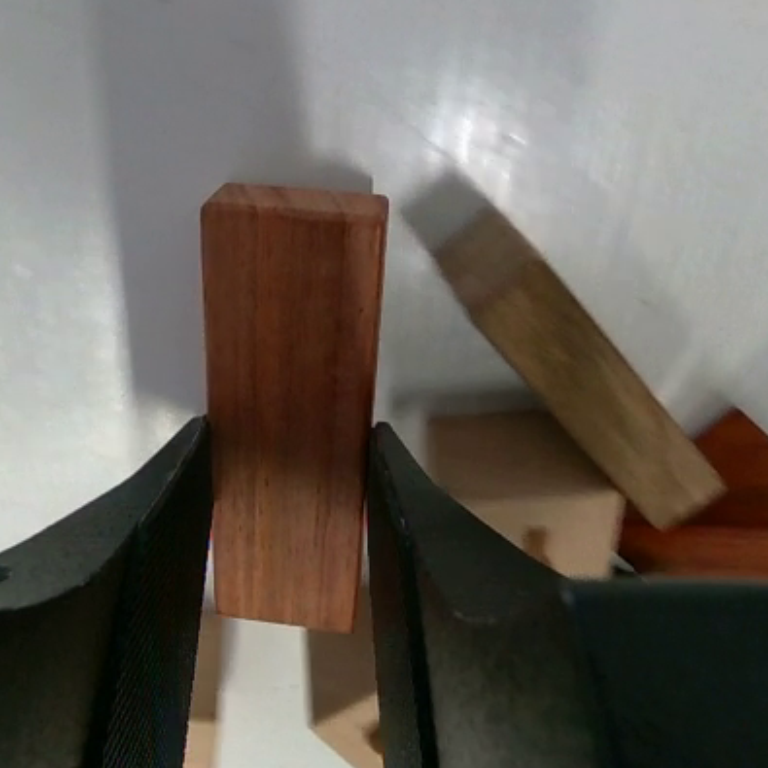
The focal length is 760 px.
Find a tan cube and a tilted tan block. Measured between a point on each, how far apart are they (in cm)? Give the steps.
Tan cube: at (527, 485), depth ≈ 13.6 cm
Tilted tan block: at (572, 368), depth ≈ 12.1 cm
Difference in the image plane ≈ 2.2 cm
Depth difference = 13.6 - 12.1 = 1.5 cm
Total distance = √(difference in the image plane² + depth difference²) = √(2.2² + 1.5²) = 2.7 cm
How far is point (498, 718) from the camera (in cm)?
5.2
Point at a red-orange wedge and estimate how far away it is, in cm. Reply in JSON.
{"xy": [763, 506], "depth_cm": 14.2}
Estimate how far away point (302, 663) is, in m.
0.189
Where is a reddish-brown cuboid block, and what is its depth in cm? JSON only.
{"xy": [292, 387], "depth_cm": 13.3}
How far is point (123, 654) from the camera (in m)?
0.081
